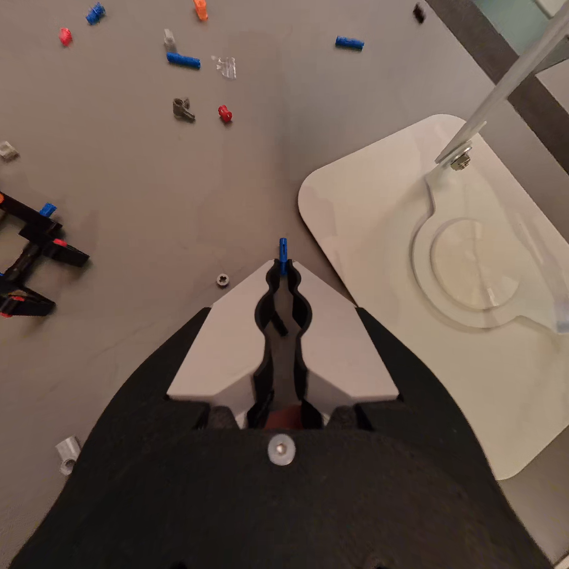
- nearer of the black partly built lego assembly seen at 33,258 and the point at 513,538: The point at 513,538.
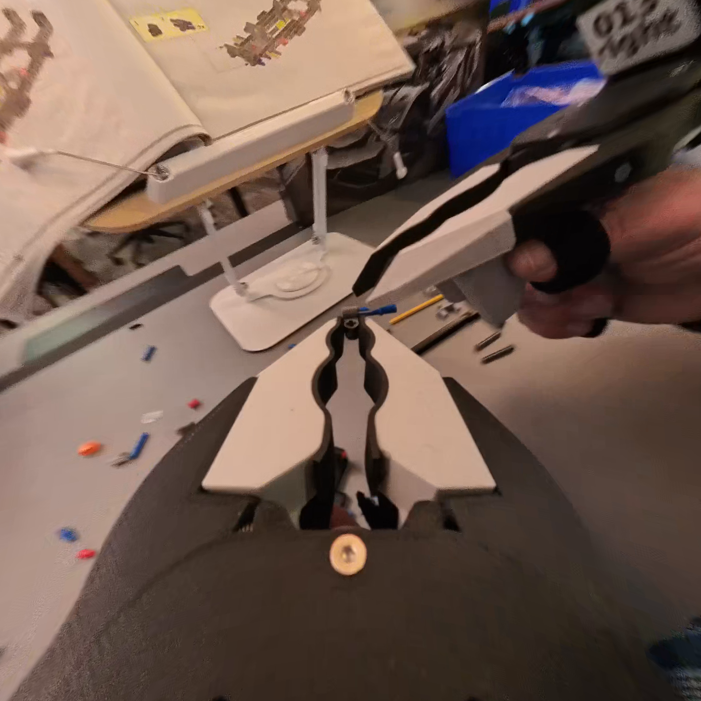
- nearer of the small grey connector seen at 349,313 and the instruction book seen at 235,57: The small grey connector.
